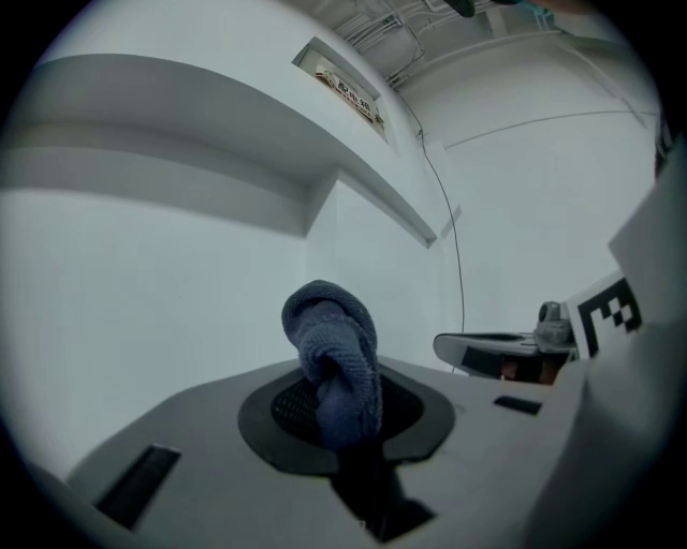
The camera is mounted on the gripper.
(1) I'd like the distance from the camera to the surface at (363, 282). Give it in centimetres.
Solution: 35.5 centimetres
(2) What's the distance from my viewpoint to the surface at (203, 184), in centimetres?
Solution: 22.7 centimetres
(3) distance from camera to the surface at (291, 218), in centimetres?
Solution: 36.3 centimetres
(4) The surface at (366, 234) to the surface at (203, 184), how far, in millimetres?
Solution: 364 millimetres
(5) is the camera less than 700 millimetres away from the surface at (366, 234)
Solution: yes
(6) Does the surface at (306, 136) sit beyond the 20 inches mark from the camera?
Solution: no
